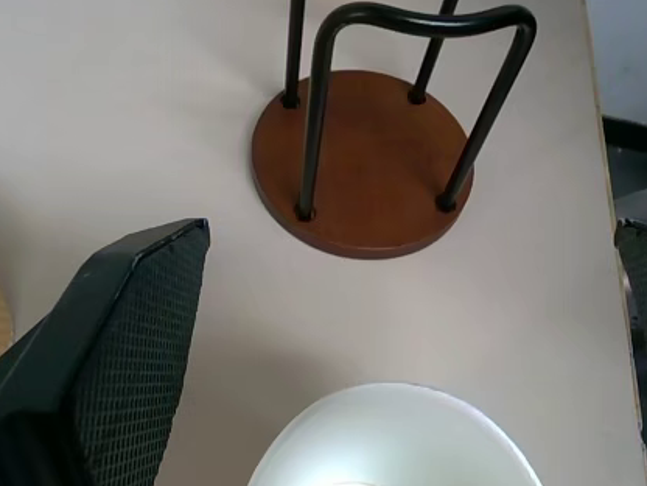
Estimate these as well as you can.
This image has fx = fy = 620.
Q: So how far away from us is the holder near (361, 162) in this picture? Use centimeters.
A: Roughly 28 cm from the viewpoint.
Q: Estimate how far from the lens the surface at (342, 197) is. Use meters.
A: The surface at (342, 197) sits about 0.27 m away.
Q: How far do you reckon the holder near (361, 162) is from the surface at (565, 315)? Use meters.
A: roughly 0.11 m
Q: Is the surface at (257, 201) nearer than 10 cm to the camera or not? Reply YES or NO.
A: NO.
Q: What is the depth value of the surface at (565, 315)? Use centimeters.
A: Somewhere near 26 cm.
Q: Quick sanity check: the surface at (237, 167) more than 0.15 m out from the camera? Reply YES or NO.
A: YES.
